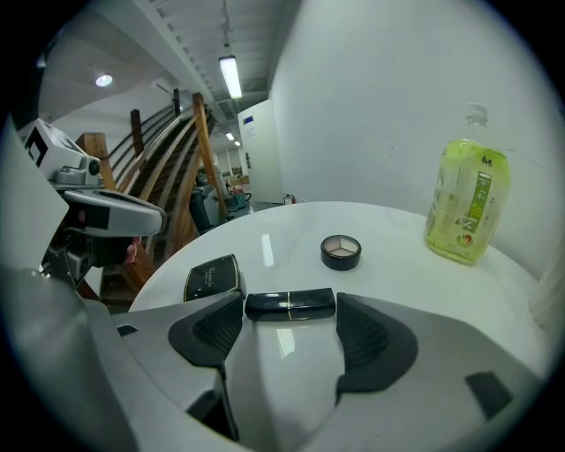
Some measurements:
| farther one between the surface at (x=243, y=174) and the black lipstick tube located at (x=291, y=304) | The surface at (x=243, y=174) |
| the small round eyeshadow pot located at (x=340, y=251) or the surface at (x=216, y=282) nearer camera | The surface at (x=216, y=282) |
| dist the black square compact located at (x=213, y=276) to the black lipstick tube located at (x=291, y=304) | 9.8 cm |
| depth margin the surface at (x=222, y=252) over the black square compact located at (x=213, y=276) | 7.4 cm |
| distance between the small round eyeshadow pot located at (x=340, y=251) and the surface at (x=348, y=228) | 9.1 cm |
